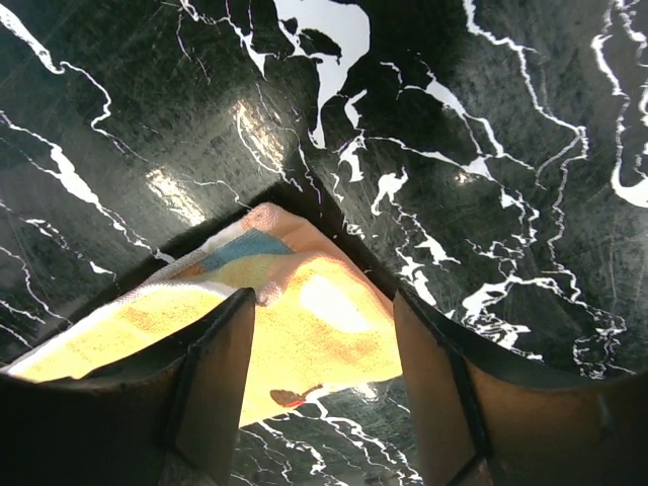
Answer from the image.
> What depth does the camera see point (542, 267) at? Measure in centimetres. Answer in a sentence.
Looking through the camera, point (542, 267) is about 17.8 centimetres away.
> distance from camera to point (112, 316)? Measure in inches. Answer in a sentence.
In this image, the depth of point (112, 316) is roughly 8.0 inches.
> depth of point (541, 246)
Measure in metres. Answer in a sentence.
The camera sees point (541, 246) at a depth of 0.171 metres.
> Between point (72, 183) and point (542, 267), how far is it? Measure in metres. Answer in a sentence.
The distance separating point (542, 267) and point (72, 183) is roughly 0.213 metres.
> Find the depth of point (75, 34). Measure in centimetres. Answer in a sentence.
Relative to the camera, point (75, 34) sits at a depth of 13.5 centimetres.
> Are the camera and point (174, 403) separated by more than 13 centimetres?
No.
